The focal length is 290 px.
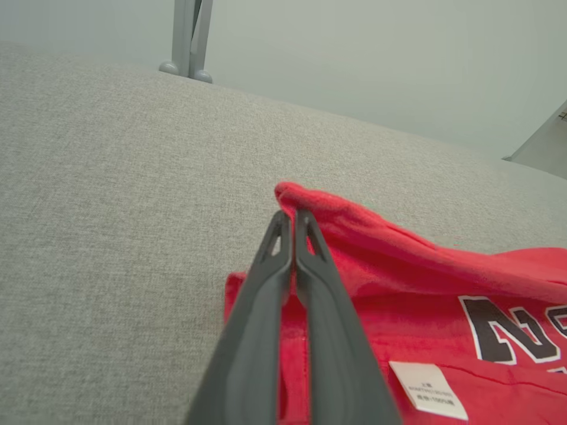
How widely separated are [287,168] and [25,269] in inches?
6.66

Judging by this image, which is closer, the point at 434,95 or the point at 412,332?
the point at 412,332

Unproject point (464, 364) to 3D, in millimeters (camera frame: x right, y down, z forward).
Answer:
(99, 83, 155)

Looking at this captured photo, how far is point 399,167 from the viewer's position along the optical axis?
289mm

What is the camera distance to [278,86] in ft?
2.007

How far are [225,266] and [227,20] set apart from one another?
0.526 m

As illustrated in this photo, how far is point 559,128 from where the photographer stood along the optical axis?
2.495 meters

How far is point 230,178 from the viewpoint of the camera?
202 millimetres

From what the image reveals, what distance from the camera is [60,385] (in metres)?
0.107

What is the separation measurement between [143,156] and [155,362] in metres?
0.132

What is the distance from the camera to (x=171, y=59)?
1.768ft

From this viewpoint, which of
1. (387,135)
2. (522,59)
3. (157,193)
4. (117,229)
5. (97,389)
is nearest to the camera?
(97,389)

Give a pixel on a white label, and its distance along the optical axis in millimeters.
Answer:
[428,391], 125 millimeters

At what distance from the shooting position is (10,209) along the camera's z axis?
0.143 m

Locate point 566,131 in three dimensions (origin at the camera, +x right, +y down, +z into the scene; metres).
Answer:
(2.609, -0.748, 2.507)

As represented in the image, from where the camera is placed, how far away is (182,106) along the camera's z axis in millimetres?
251

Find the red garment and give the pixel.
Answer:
(437, 272)

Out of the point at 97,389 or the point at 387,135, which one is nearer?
the point at 97,389

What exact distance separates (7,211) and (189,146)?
113mm
